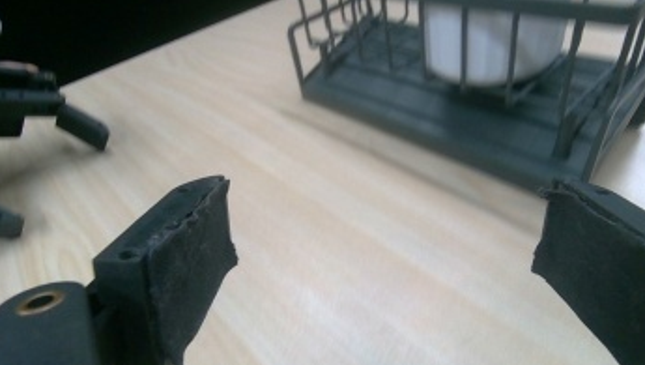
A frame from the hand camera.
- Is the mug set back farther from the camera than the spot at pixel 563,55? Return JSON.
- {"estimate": false}
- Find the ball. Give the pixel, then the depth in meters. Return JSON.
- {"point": null, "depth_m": null}
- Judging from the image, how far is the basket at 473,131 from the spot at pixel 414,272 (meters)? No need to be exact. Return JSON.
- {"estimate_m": 0.10}
